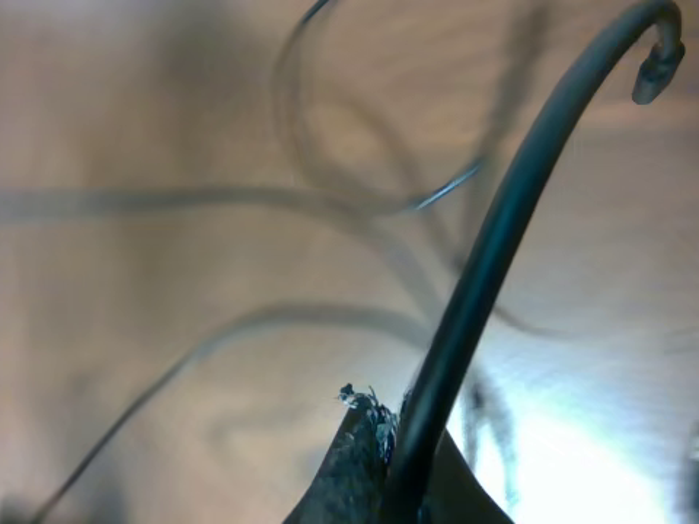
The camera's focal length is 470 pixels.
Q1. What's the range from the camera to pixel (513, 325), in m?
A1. It's roughly 0.256 metres from the lens.

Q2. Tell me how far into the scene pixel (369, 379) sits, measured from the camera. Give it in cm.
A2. It's about 30.6 centimetres away.

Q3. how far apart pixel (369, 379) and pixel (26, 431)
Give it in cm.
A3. Somewhere around 45.0 centimetres.

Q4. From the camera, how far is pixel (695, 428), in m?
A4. Close to 0.210 metres.

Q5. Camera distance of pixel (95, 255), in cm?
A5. Estimated at 47.1 centimetres.

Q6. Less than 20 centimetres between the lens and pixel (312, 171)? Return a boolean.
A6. false

